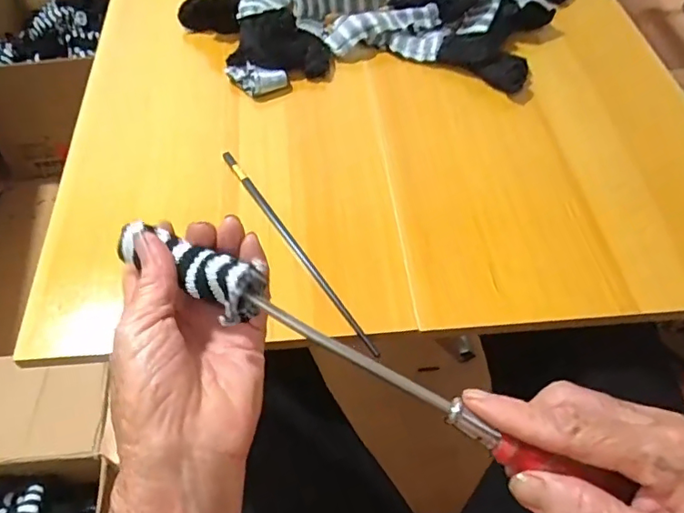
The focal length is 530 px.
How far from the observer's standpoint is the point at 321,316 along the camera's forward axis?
1.310 feet

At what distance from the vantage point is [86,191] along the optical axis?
45.9cm

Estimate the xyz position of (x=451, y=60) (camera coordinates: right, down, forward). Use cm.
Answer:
(11.1, -20.1, 55.4)

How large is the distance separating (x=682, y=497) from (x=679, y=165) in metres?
0.340

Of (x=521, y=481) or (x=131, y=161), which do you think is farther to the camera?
(x=131, y=161)

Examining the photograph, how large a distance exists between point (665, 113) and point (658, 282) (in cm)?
18.8

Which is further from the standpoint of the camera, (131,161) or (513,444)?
(131,161)

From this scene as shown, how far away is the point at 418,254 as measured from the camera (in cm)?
43.0

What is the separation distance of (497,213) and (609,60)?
0.820 feet

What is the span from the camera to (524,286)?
0.411 metres

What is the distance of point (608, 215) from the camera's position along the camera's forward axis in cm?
45.2

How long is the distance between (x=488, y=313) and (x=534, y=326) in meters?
0.032

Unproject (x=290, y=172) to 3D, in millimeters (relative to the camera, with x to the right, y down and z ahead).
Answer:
(-47, -76, 479)

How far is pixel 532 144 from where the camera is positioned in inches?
19.59

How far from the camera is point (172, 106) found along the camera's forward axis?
1.725 feet

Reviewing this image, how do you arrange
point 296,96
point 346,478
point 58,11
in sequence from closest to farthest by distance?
point 346,478, point 296,96, point 58,11

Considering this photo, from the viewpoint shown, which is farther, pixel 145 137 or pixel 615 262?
pixel 145 137

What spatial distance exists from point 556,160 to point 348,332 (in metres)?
0.251

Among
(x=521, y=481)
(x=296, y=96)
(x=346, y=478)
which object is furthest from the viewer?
(x=296, y=96)

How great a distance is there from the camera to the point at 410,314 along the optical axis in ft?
1.301

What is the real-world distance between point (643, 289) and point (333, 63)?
363 millimetres

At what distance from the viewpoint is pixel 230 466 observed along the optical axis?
0.780 ft

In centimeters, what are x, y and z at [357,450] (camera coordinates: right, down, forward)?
(1.2, 15.1, 41.6)
